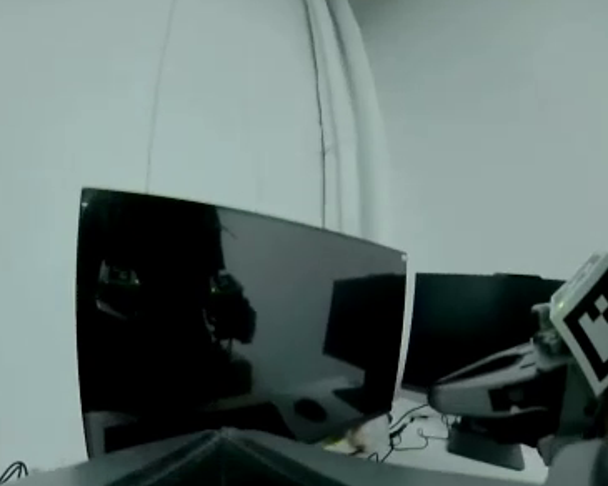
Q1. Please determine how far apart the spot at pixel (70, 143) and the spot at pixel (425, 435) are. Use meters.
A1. 1.079

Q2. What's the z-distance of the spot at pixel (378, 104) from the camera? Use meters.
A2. 1.210

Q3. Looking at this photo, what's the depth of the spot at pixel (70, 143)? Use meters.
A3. 0.350

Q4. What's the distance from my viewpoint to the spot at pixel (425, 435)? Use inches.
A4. 22.3

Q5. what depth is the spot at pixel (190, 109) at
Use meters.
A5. 0.555

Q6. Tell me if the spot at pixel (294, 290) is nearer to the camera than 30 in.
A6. yes

